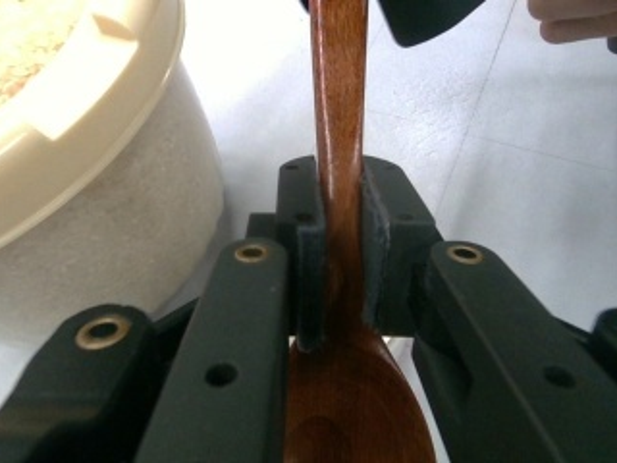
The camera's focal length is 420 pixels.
Check: the point at column 220, row 195 nearer than 99 millimetres to camera? Reply YES or NO. NO
In this picture, how far from the camera is the point at column 209, row 134? About 230 millimetres
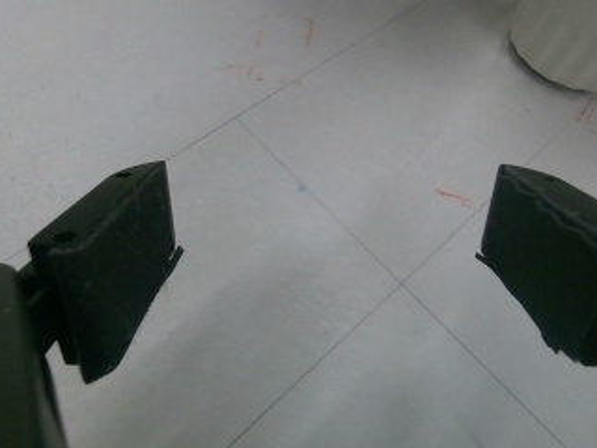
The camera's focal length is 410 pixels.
Check: the point at column 247, row 178 nearer than 77 millimetres to camera? Reply YES or NO. NO
In this picture, how far from the camera is the point at column 349, row 75? About 179 millimetres
